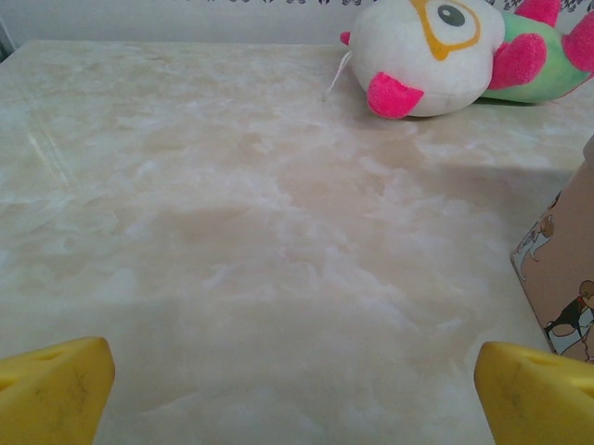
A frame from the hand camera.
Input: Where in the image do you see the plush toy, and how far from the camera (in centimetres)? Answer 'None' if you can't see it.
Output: (445,51), 24.3 cm
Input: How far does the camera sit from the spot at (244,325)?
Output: Roughly 17.2 cm.
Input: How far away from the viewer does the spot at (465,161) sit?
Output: The camera is 26.4 cm from the spot at (465,161).
